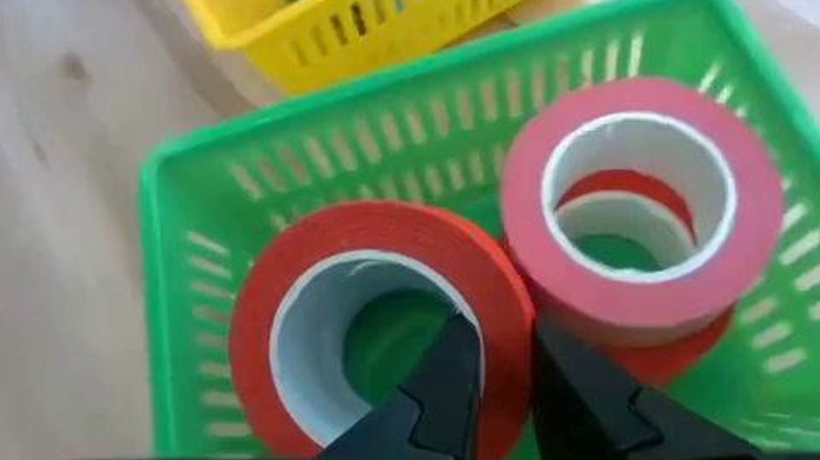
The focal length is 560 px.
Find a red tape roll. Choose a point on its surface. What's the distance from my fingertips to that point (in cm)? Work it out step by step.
Where the fingertips would meet: at (513, 348), depth ≈ 10.9 cm
Red tape roll: at (642, 126), depth ≈ 11.7 cm
Ahead = object depth - fingertip depth = 11.7 - 10.9 = 0.8 cm
Right of the fingertips ≈ 2.8 cm
Down from the fingertips ≈ -4.6 cm
Total distance = sqrt(ahead^2 + right^2 + down^2) = sqrt(0.8^2 + 2.8^2 + (-4.6)^2) = 5.4 cm
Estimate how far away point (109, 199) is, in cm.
20.5
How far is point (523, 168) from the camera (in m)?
0.115
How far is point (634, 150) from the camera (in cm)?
12.5
